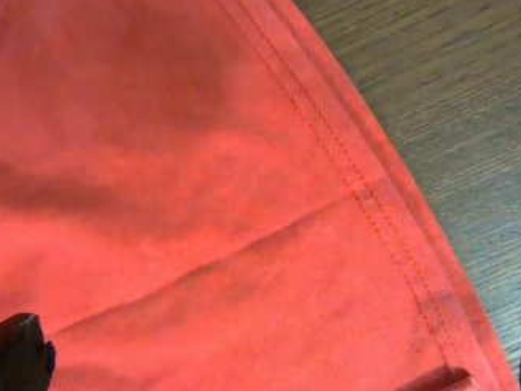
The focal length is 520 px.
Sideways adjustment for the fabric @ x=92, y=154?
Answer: 0.08 m to the left
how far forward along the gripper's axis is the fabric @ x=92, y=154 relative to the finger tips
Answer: 0.11 m
